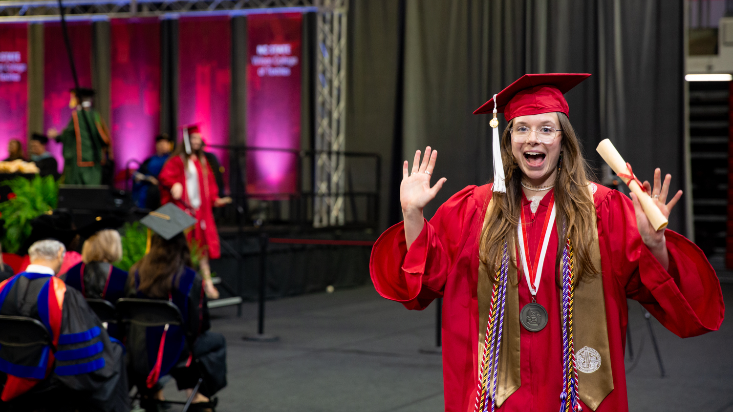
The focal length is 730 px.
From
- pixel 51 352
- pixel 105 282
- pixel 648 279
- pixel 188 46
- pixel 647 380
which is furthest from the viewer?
pixel 188 46

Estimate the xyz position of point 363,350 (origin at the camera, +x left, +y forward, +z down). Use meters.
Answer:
(0.03, 5.92, 1.18)

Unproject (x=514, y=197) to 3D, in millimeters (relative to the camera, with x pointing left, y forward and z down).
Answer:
(-387, 1901, -22)

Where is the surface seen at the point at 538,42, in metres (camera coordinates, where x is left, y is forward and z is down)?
(-2.20, 9.27, -2.09)

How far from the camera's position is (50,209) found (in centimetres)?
725

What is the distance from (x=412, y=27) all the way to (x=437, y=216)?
30.5 ft

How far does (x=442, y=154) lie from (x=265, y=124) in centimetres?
301

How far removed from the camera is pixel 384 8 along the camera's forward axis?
11.4 m

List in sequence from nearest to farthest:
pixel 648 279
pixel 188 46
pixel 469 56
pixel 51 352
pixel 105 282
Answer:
pixel 648 279
pixel 51 352
pixel 105 282
pixel 469 56
pixel 188 46

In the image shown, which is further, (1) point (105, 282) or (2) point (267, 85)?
(2) point (267, 85)

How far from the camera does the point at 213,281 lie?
25.6ft

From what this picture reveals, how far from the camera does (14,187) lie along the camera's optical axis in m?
7.58

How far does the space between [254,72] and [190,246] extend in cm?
538

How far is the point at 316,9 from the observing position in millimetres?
10523

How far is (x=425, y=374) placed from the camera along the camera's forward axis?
5109 mm

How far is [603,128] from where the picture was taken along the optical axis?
9.12m

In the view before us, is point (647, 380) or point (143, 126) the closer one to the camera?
point (647, 380)

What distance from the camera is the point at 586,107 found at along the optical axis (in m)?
9.28

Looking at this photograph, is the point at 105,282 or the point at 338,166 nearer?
the point at 105,282

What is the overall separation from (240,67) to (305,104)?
1.49m

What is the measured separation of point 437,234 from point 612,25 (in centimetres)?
795

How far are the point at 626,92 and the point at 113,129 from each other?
28.0 ft

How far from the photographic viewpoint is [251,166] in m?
11.7
